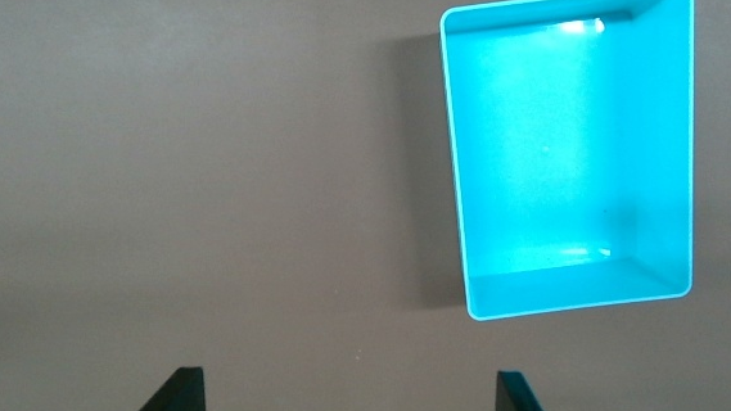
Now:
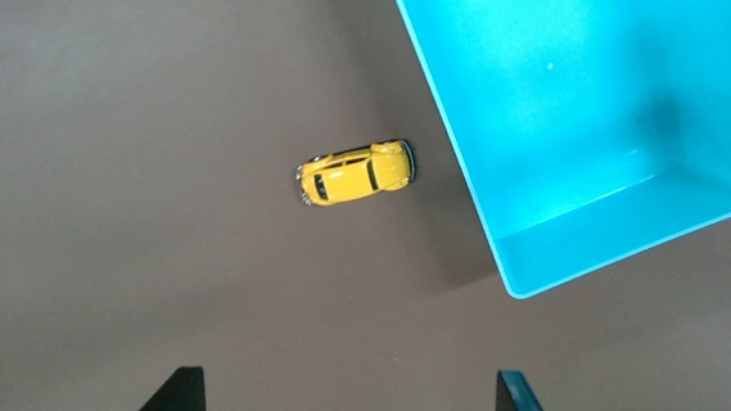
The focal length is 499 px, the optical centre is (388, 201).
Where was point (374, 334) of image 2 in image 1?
[347, 330]
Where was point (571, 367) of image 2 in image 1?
hidden
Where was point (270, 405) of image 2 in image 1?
[239, 368]
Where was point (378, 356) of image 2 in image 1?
[344, 350]
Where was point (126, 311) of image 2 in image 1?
[149, 248]
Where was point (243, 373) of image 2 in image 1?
[226, 332]
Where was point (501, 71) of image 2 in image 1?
[508, 141]
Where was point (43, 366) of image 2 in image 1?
[62, 276]
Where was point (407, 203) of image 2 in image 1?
[406, 225]
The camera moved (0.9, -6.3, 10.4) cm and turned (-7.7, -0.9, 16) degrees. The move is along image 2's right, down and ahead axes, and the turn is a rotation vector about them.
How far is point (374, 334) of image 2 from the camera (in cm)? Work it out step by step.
Match in image 1: (347, 330)
Lens distortion: small
Without the rotation = (347, 330) rotated by (7.7, 0.9, -16) degrees = (383, 266)
Disparity in y = 266 - 334 = -68 px
Pixels from centre = 266 - 201 = 65 px
Depth = (focal length * move down - pixels from centre * move ahead) / disparity = (499 * (-6.3) - 65 * 10.4) / (-68) = (-3143.7 - 676) / (-68) = -3819.7 / (-68) = 56.2 cm
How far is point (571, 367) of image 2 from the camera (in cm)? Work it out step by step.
Match in image 1: hidden, so can't triangulate
Depth ≈ 59.9 cm
